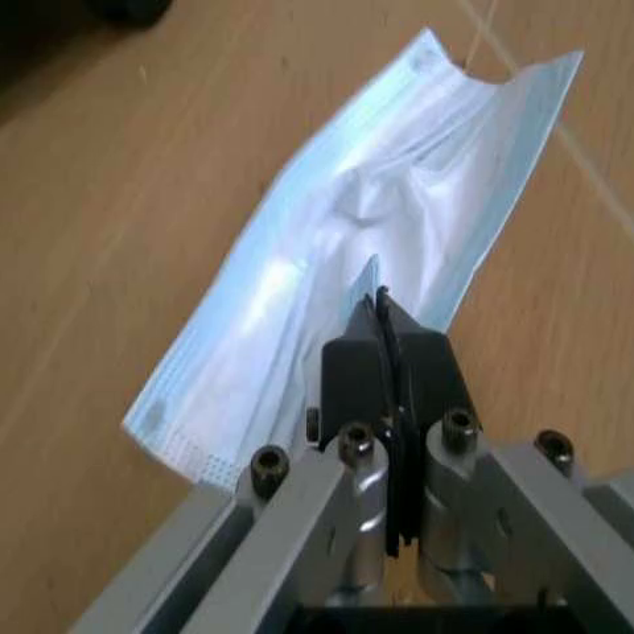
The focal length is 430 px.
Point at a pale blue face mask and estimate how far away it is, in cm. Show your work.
Position in the image: (398, 197)
Edges: (268, 192), (455, 311)
Apparent size = √((455 − 268)² + (311 − 192)²) = 222 px
Physical size ≈ 8.5 cm
Depth = focal length × physical size ÷ apparent size = 430 × 8.5 ÷ 222 = 16.5 cm
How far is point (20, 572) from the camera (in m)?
0.165
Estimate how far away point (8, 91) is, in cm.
31.3
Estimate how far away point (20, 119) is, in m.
0.295
